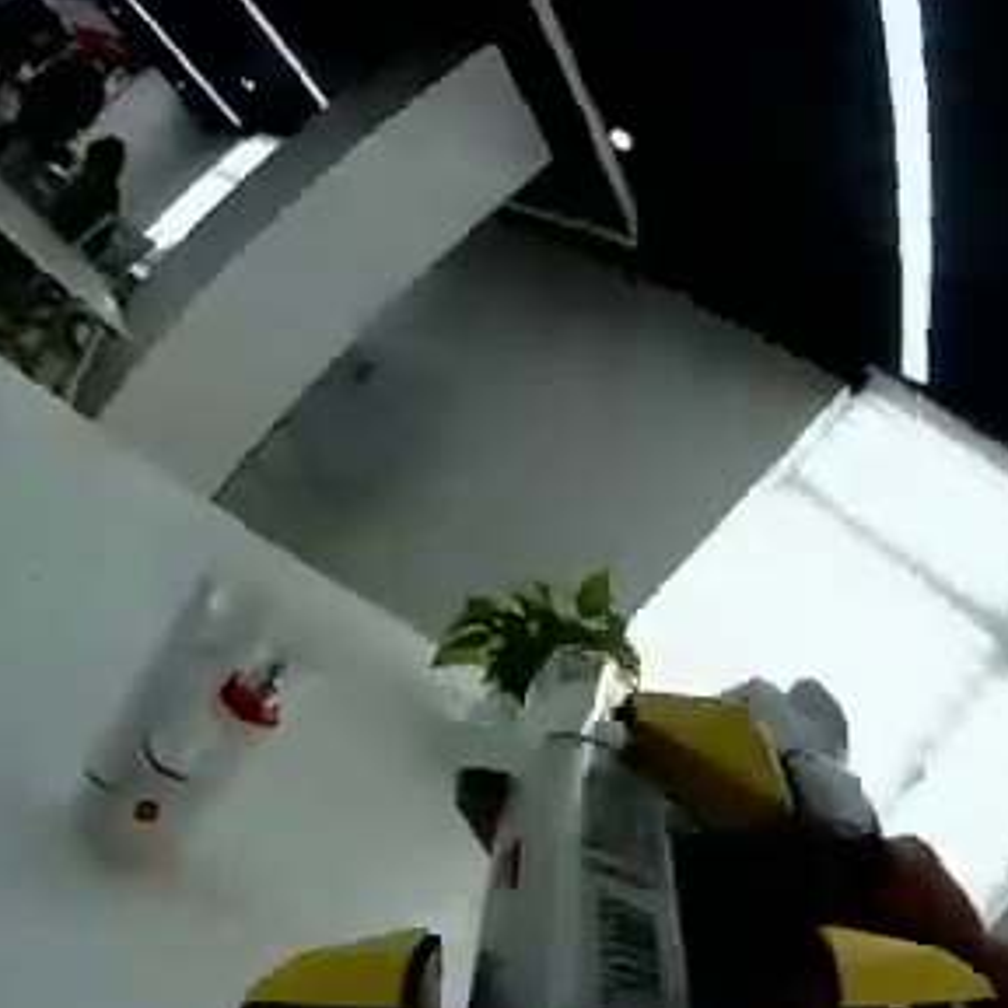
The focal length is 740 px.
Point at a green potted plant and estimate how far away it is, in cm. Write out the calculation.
Location: (505, 638)
Endpoints: (435, 664), (623, 620)
Apparent size = √((623 - 435)² + (664 - 620)²) = 193 px
True size ≈ 35.7 cm
Depth = focal length · true size / apparent size = 740 · 35.7 / 193 = 136.9 cm
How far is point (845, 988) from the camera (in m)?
0.083
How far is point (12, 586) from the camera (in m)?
0.444
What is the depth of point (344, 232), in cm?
249.6
